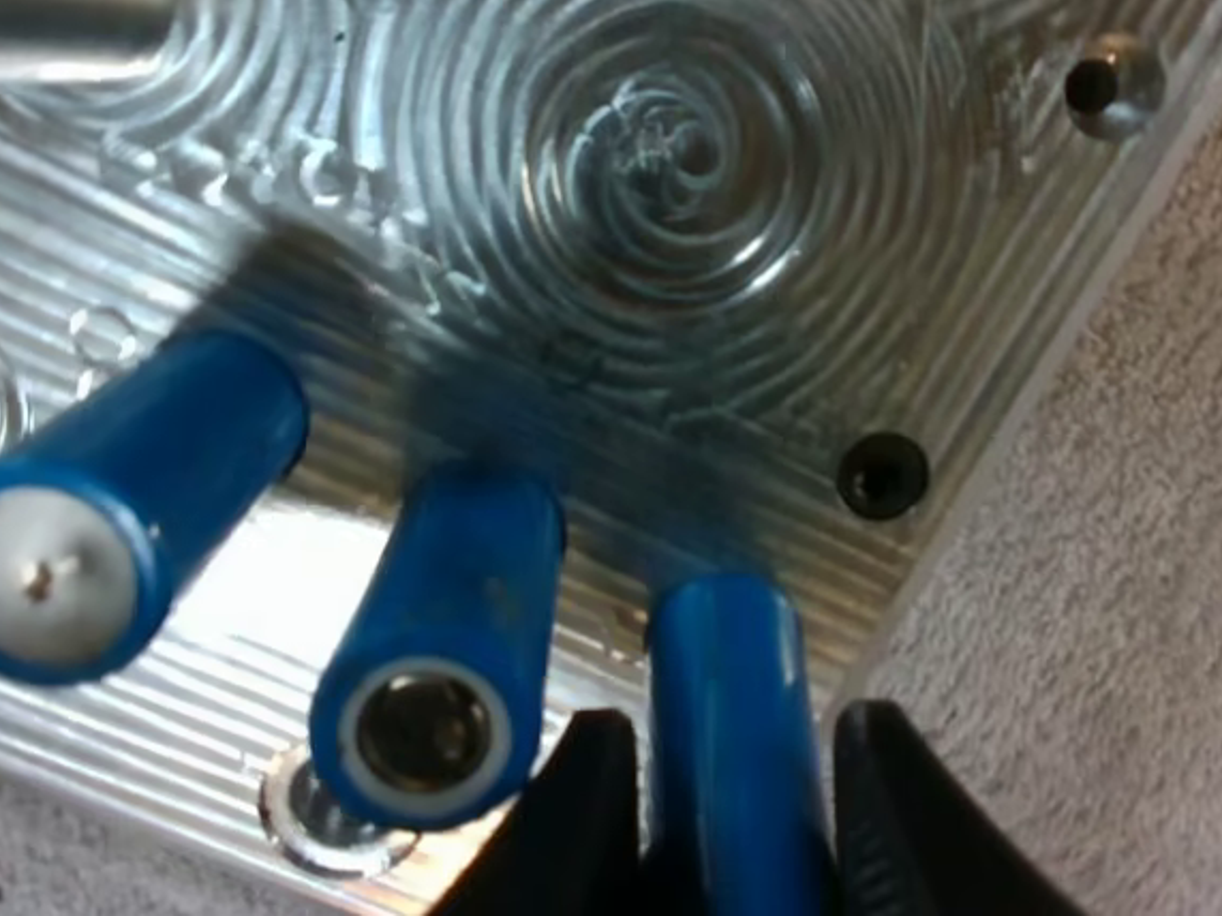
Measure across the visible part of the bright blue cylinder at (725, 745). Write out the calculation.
Real span ≈ 1.5 cm
Edge pixels: (654, 749), (814, 742)
Span in pixels = sqrt((814 - 654)^2 + (749 - 742)^2) = 160 px
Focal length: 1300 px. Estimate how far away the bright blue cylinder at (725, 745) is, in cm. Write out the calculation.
Depth = focal length * real span / span in pixels = 1300 * 1.5 / 160 = 12.2 cm
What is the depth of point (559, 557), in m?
0.137
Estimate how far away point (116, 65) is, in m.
0.122
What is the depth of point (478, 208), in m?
0.132
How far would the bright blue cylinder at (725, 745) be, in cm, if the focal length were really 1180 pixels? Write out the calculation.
Depth = focal length * real span / span in pixels = 1180 * 1.5 / 160 = 11.1 cm
